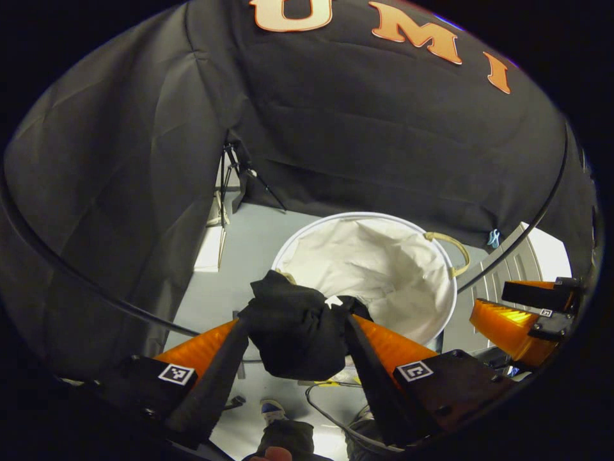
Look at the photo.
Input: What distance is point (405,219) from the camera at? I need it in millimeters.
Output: Roughly 1042 mm
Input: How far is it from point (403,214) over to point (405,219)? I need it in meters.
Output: Roughly 0.046 m
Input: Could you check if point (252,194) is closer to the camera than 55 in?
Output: Yes
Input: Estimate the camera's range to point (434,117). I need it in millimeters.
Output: Roughly 561 mm
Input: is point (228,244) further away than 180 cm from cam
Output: No
